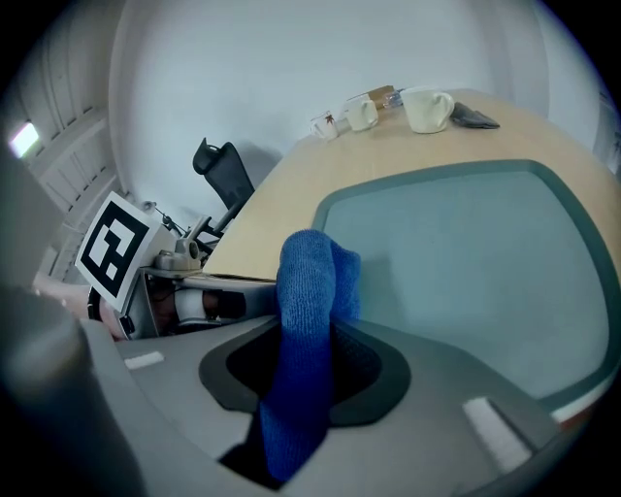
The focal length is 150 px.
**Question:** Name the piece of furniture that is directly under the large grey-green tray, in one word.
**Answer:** Table

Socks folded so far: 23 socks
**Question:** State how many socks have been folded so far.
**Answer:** 23 socks

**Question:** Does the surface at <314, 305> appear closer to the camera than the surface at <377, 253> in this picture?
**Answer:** yes

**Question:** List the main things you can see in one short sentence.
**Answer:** There are pale mugs, a grey-green tray, a blue fabric item, a black office chair and a black-and-white marker.

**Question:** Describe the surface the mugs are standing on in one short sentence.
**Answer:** The mugs are standing on a light wooden table.

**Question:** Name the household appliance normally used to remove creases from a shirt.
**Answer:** An iron

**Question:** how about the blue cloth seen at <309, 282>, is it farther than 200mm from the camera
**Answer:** no

